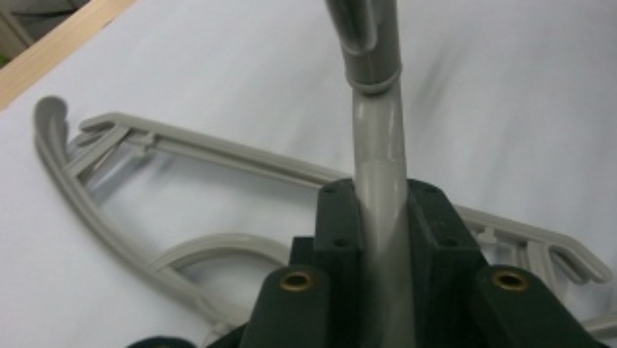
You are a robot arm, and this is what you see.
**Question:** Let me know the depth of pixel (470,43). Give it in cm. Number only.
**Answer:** 35.3

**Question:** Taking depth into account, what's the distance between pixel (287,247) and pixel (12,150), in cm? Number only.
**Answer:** 26.1

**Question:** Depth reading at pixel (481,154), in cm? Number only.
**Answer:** 28.5

